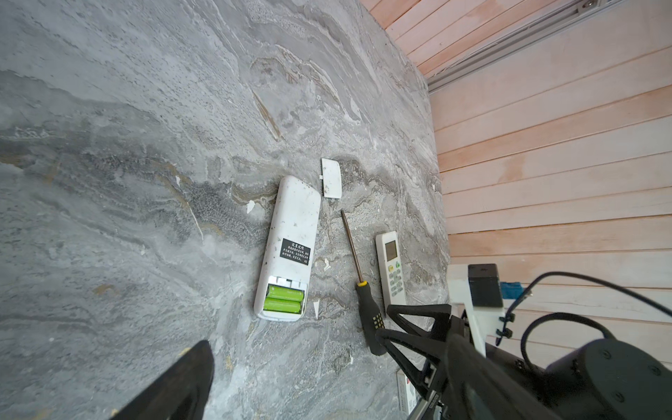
Does the loose cover located at (331, 177) lie beyond 40 centimetres of the camera?
No.
Does the point at (512, 244) lie beyond 40 centimetres of the camera?
Yes.
Does the point at (297, 203) lie beyond 15 centimetres of the camera?
Yes.
Does the point at (220, 306) lie beyond 9 centimetres of the camera?
Yes.
Does the point at (335, 75) lie beyond 80 centimetres of the camera?
No.
Does the point at (401, 309) lie beyond 15 centimetres of the camera?
Yes.
Identify whichever of the point at (111, 368) and the point at (496, 295) lies farther from the camera.
point at (496, 295)
